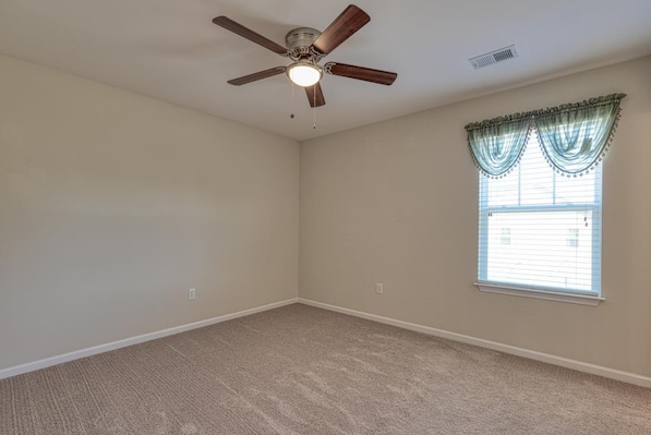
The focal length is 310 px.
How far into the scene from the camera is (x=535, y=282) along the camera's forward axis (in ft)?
9.35

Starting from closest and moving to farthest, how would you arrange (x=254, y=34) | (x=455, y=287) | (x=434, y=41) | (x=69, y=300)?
(x=254, y=34) → (x=434, y=41) → (x=69, y=300) → (x=455, y=287)

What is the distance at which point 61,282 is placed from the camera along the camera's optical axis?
8.61 ft

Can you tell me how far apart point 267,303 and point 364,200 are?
6.44 ft

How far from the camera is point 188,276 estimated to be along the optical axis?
3497mm

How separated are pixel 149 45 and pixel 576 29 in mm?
2942

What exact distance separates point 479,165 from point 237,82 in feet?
7.78

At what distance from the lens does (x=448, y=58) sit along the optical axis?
2479mm

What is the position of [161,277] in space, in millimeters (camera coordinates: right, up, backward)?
(-1740, -638, -3284)

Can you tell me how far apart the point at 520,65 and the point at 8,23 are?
3.71 meters

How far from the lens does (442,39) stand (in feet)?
7.32

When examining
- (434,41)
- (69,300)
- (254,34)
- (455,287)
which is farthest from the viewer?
(455,287)

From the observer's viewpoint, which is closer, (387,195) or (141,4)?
(141,4)

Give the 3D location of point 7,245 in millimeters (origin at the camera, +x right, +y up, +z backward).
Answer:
(-2477, -221, -2379)

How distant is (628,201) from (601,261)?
498 mm

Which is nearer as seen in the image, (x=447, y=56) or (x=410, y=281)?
(x=447, y=56)

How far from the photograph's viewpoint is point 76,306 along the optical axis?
8.88 ft

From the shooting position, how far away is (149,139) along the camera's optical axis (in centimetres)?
320

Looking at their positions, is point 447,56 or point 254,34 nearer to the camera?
point 254,34

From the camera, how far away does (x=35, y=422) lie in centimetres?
185

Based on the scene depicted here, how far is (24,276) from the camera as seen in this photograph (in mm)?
2448

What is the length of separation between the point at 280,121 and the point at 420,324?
115 inches

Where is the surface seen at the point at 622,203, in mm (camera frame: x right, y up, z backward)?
(2300, 108, -2500)
